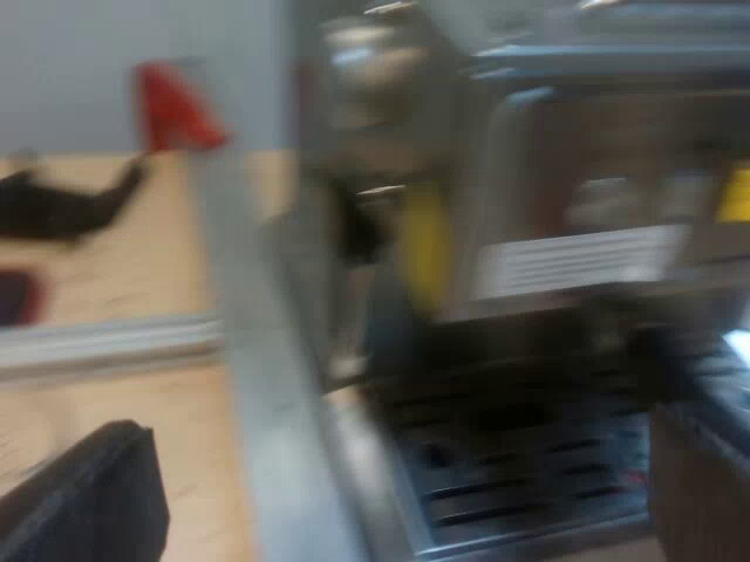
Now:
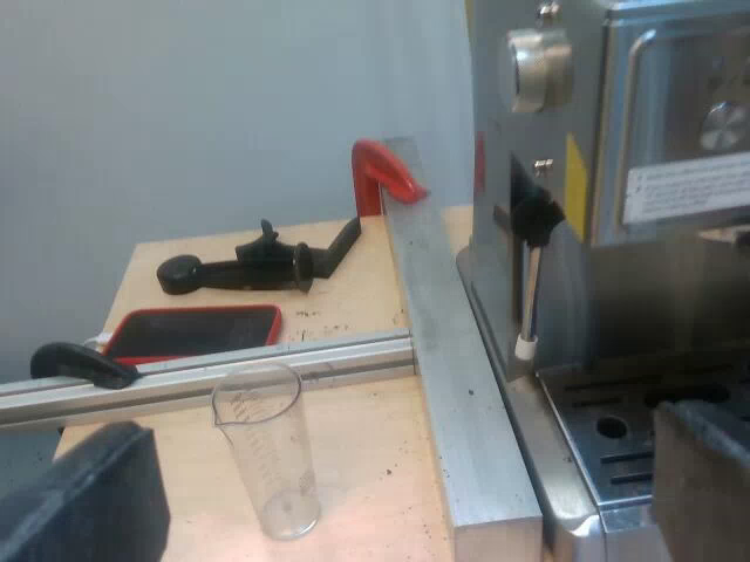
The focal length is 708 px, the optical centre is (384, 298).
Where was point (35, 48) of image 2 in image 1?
out of view
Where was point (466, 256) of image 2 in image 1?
[281, 228]
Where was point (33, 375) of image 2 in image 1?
out of view
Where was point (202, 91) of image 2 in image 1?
out of view
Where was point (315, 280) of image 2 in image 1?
[90, 232]
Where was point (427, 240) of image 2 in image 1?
[231, 200]
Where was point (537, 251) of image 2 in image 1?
[364, 269]
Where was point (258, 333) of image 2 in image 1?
[8, 306]
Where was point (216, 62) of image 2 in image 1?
out of view
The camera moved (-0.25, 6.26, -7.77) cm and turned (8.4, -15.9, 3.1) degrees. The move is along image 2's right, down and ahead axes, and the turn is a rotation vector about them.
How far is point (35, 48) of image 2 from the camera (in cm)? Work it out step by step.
Match in image 1: out of view, so can't triangulate
Estimated depth: about 79.0 cm
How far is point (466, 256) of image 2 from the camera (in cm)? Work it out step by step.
Match in image 1: (281, 228)
Lens distortion: small
With the camera's turn undone = (281, 228) rotated by (-8.4, 15.9, -3.1) degrees = (478, 333)
Shift in y = 333 - 256 = 77 px
Pixels from centre = 333 - 298 = 35 px
Depth = (focal length * move down - pixels from centre * move ahead) / shift = (708 * 6.26 - 35 * (-7.77)) / 77 = (4432.08 - (-271.95)) / 77 = 4704.03 / 77 = 61.1 cm
